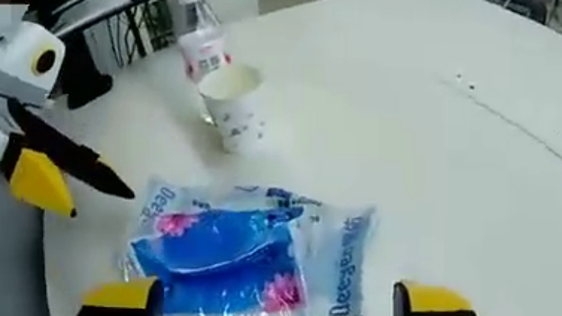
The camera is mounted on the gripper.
Looking at the picture, what's the actual width of the cup located at column 237, row 133? -> 0.052 m.
camera to the bottle located at column 201, row 40 distance pls -> 0.331 m.
The cup located at column 237, row 133, length end to end? -> 0.098 m.
How distant is the bottle located at column 201, row 40 from the blue tissue pack located at column 251, row 260? -> 0.240 m.
The blue tissue pack located at column 251, row 260 and the cup located at column 237, row 133: which one is nearer to the camera? -> The blue tissue pack.
